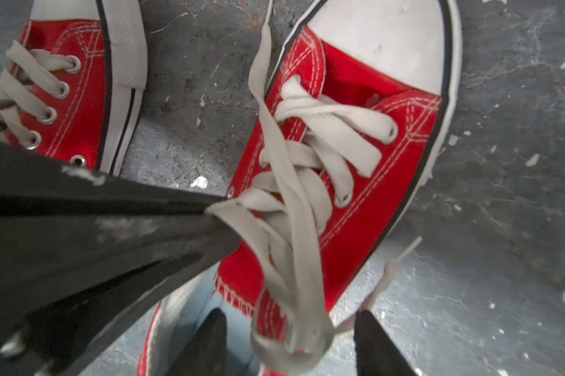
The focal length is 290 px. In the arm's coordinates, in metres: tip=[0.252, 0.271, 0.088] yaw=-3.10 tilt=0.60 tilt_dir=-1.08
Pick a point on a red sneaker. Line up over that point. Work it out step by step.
Red sneaker: at (347, 148)
Spot straight below the gripper: (334, 258)
Error right in the image ≈ 0.013 m
Error up in the image ≈ 0.055 m
Image right, in the arm's axes = (cos(yaw), sin(yaw)) = (cos(-3.10), sin(-3.10)) = (-0.999, -0.042)
Image up, in the arm's axes = (-sin(yaw), cos(yaw)) = (0.042, -0.999)
Move = error right * image right + error up * image up = 0.013 * (-0.999, -0.042) + 0.055 * (0.042, -0.999) = (-0.011, -0.055) m
Goal = tip + move = (0.252, 0.271) + (-0.011, -0.055) = (0.241, 0.216) m
Length of the move = sqrt((-0.011)^2 + (-0.055)^2) = 0.056 m
Already lined up (within 0.02 m)? 0.056 >= 0.02, so no
